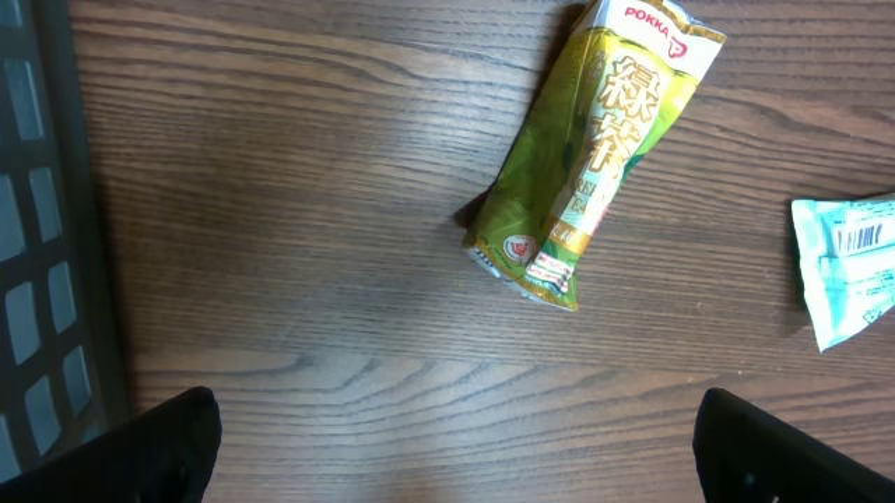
Operator: Report the horizontal and vertical correction that brings the gripper in line with the green foil drink pouch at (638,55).
1. left 73mm, up 64mm 2. left 73mm, down 64mm 3. right 73mm, up 64mm 4. right 73mm, down 64mm
Robot: 3.
Operator: Should the end effector go left or right so it's aligned with the pale teal plastic packet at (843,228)?
1. left 2. right
Robot: 2.
Operator: How far in front of the tool tip does the pale teal plastic packet sit along the approach axis, ignoring sideways offset?
1. 168mm 2. 18mm 3. 38mm 4. 79mm
Robot: 1.
Operator: Given the gripper's current pointing direction, how far ahead of the fingertips is the green foil drink pouch?
1. 117mm 2. 527mm 3. 248mm 4. 1117mm
Robot: 1.
